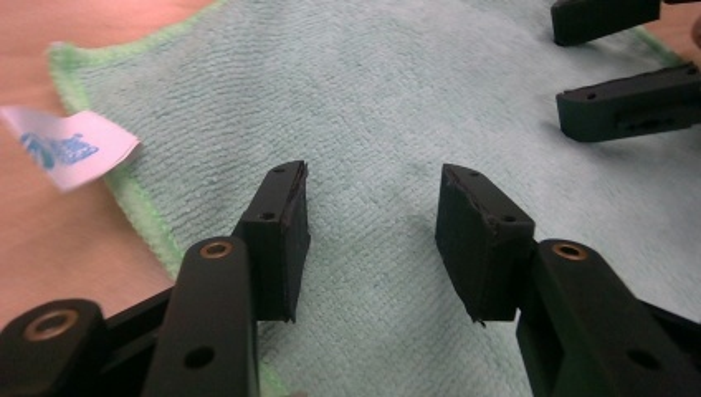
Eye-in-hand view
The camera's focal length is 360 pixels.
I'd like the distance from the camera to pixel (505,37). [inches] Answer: About 6.7 in
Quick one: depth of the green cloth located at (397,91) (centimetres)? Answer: About 13.4 cm
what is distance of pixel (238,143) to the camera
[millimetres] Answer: About 106 mm
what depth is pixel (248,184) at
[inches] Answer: About 4.0 in
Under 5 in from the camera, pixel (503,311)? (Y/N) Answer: Y
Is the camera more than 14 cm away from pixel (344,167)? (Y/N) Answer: N
